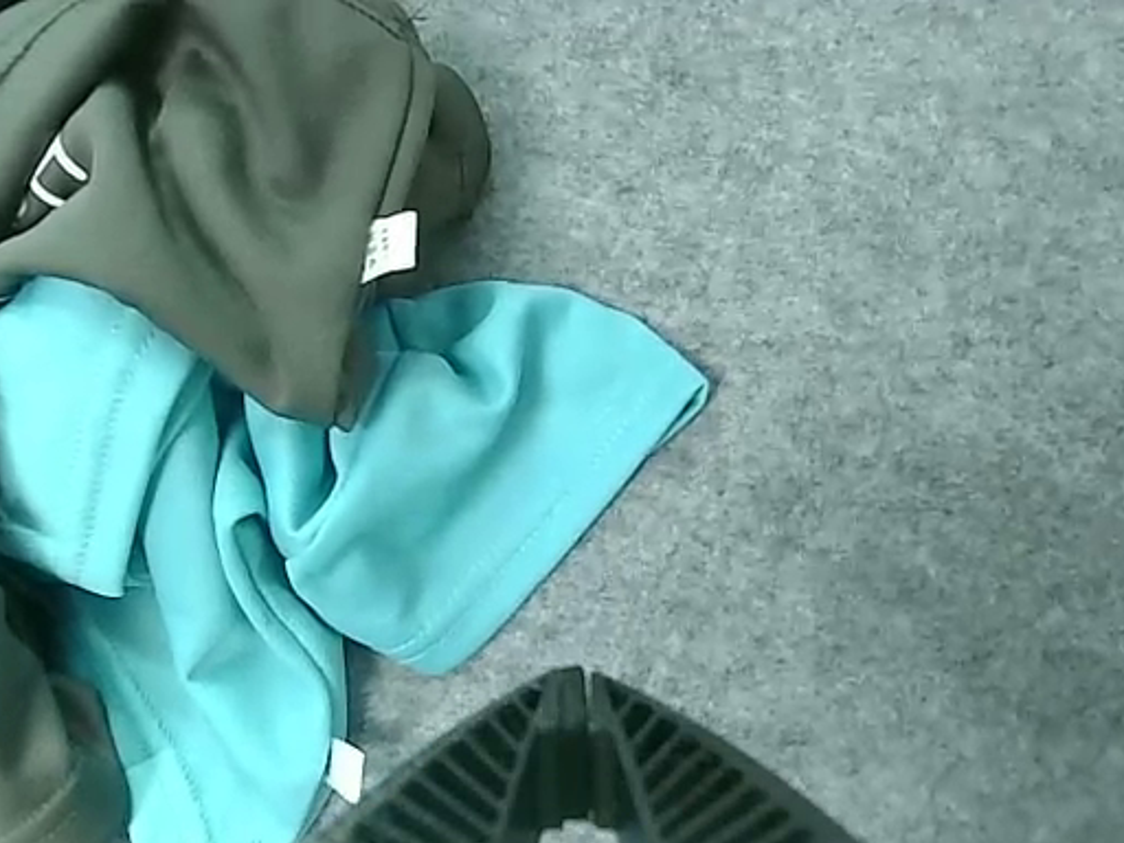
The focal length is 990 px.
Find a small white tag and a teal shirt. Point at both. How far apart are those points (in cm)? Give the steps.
Small white tag: at (391, 251), depth ≈ 21.5 cm
Teal shirt: at (220, 536), depth ≈ 22.7 cm
Difference in the image plane ≈ 7.5 cm
Depth difference = 22.7 - 21.5 = 1.2 cm
Distance = sqrt(difference in the image plane^2 + depth difference^2) = sqrt(7.5^2 + 1.2^2) = 7.6 cm
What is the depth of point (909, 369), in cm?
27.0
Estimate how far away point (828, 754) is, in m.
0.259
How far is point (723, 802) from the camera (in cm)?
10.3
